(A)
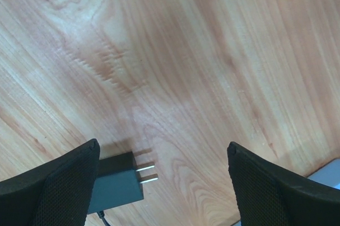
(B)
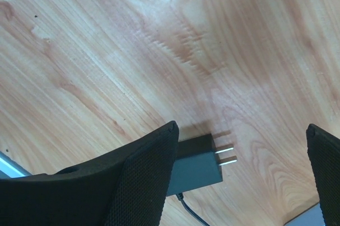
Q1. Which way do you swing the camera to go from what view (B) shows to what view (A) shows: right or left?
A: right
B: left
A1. A

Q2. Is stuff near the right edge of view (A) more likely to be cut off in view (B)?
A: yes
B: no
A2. A

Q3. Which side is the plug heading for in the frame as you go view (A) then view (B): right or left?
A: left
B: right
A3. B

